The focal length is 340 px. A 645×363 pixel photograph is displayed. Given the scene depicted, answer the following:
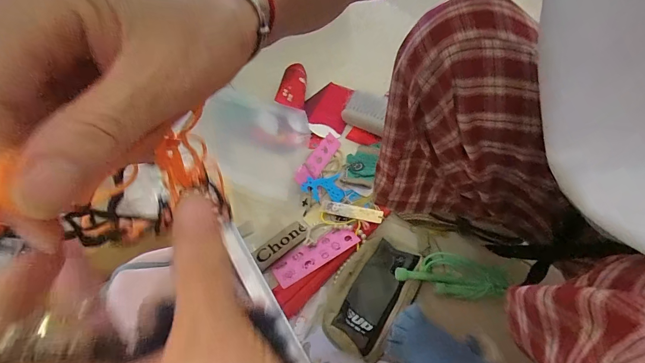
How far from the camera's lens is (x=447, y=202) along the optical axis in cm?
54.8

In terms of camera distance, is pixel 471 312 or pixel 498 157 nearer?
pixel 498 157

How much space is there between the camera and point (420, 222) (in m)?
0.627

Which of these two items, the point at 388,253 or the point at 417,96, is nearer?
the point at 417,96

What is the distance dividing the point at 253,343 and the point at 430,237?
55.0cm

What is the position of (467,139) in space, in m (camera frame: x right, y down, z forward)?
(0.141, -0.041, 0.323)

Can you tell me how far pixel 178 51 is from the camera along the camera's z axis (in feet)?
0.397

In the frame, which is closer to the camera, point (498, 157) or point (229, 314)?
point (229, 314)

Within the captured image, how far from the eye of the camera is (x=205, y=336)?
0.113 meters

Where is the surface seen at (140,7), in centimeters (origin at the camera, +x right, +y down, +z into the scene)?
(-6.4, -6.1, 11.7)

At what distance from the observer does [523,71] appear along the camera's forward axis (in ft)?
0.963

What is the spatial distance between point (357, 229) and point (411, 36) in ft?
1.231

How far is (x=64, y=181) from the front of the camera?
3.85 inches

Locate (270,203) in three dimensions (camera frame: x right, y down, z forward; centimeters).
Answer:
(-9.9, 4.1, 63.9)

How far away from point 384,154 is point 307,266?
242 mm

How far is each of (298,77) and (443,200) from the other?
48.7 cm

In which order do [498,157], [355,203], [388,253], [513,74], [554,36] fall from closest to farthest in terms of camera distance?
[554,36], [513,74], [498,157], [388,253], [355,203]

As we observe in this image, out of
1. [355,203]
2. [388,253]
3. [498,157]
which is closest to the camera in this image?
[498,157]

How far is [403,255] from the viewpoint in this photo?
58.6cm

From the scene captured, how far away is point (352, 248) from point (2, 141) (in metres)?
0.540

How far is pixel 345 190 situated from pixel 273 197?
152 millimetres

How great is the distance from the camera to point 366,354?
1.617ft

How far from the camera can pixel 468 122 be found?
1.027 ft
